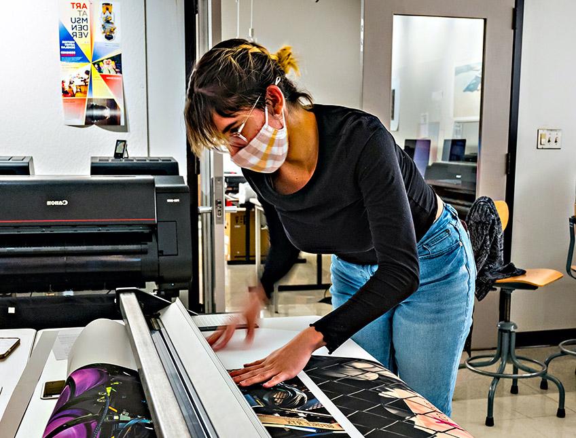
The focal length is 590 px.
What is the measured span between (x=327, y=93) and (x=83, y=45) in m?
4.47

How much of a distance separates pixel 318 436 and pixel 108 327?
559mm

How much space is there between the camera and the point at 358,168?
3.65 ft

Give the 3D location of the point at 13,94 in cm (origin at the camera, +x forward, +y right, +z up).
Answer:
(248, -115, 52)

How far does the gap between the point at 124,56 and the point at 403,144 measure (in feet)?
5.37

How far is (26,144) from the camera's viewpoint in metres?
2.50

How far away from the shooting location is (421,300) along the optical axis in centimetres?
135

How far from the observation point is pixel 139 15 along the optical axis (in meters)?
2.52

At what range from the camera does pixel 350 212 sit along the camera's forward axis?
122 centimetres

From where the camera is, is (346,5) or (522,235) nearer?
(522,235)

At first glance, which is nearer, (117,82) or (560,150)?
(117,82)

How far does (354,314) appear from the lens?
3.41 ft

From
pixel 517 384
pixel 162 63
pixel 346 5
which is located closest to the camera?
pixel 162 63

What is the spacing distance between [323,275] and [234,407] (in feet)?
15.2

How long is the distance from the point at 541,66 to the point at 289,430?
10.7ft

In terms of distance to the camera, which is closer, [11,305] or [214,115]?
[214,115]

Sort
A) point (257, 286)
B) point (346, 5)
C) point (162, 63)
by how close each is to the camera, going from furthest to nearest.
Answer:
point (346, 5), point (162, 63), point (257, 286)

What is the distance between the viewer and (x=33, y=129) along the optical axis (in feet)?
8.23

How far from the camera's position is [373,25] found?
3.14 m

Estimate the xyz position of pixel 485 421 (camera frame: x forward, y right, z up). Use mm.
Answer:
(2615, 871, -893)

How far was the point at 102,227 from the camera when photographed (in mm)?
1688

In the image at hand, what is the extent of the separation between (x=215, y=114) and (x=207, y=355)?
43 cm

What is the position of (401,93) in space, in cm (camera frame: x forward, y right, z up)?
(331, 63, 70)
